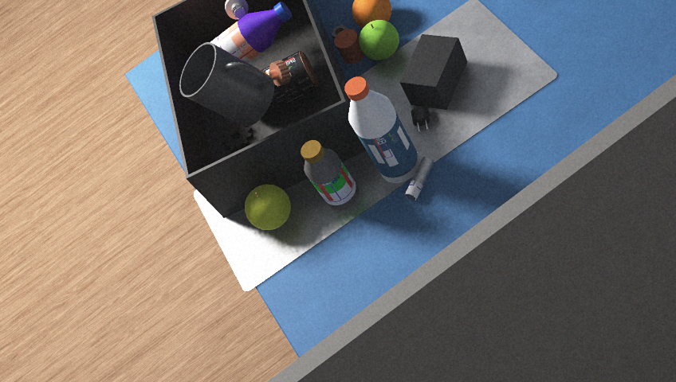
The segment joining the spot at <89, 153> and the bottle at <381, 132> has a length of 1.84 m.
The range from the camera to the bottle at <381, 132> is 1.16 m.
A string stretched from the bolt at <236, 9> to the cylinder at <348, 46> would measure 0.19 m.
The cylinder at <348, 46> appears at a camera distance of 1.39 m.
In this photo, of the bolt at <236, 9> and the spot at <89, 153>, the one closer to the camera is the bolt at <236, 9>.
The camera depth at the mug at <226, 84> is 1.23 m.
The distance between the camera and the spot at <231, 113> comes out to 1.27 m.
